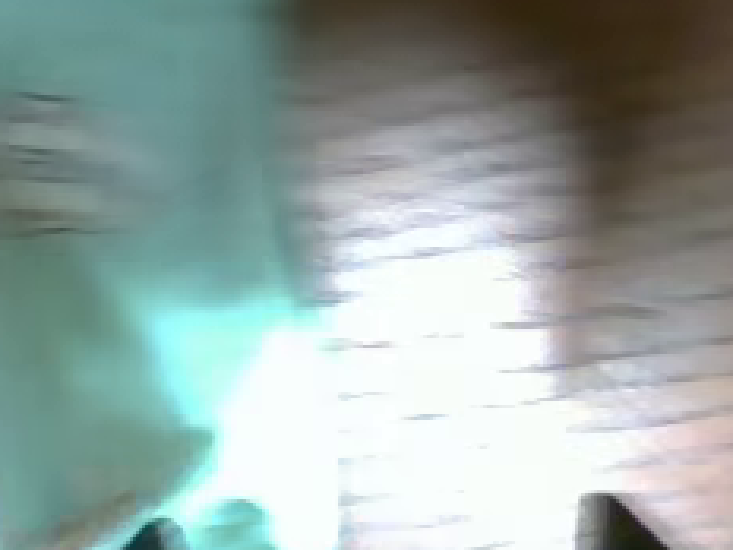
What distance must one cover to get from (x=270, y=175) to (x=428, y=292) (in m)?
0.020

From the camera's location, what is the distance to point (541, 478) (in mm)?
116

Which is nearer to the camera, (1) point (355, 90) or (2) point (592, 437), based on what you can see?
(1) point (355, 90)

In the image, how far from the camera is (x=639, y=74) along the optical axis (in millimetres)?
89

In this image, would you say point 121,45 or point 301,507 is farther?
point 301,507

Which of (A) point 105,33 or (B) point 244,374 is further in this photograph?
(B) point 244,374

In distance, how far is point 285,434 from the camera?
113mm

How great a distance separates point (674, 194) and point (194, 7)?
0.154 feet

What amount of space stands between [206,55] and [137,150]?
12 mm

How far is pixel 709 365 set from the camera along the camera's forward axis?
0.350 feet

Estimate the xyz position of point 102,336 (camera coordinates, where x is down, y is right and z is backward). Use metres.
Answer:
(0.006, -0.027, -0.106)

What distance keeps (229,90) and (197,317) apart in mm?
25

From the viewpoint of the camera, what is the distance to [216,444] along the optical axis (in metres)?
0.113

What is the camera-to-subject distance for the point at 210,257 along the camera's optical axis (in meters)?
0.101

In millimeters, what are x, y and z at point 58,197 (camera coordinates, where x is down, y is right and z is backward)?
(-7, -29, -97)

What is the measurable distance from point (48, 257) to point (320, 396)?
0.104ft

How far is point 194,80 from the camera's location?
90 mm

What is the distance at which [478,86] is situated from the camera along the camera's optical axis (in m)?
0.090

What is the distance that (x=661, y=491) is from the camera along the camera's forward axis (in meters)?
0.117

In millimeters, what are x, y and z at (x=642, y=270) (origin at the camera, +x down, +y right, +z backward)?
(-1, 27, -101)
